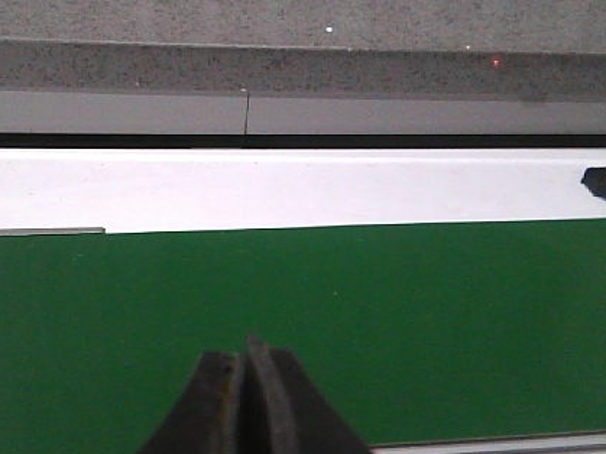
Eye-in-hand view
Is the green conveyor belt at (356, 308) nearer than 940 mm to the camera or not? -> Yes
Which is farther out, the surface at (553, 298) or the surface at (250, 408)? -> surface at (553, 298)
Find the distance between the surface at (84, 284) and the camera. Answer in millimeters. Leave out the unit. -> 377
Work out whether the surface at (159, 396) or the surface at (330, 87) is the more distant one. -> surface at (330, 87)
depth from camera for the surface at (373, 214)
Answer in millimeters. Leave out the unit. -> 559
How much is the distance from the surface at (250, 408) to the green conveyor belt at (356, 308), in millimeters? Leave out the unit. -> 280
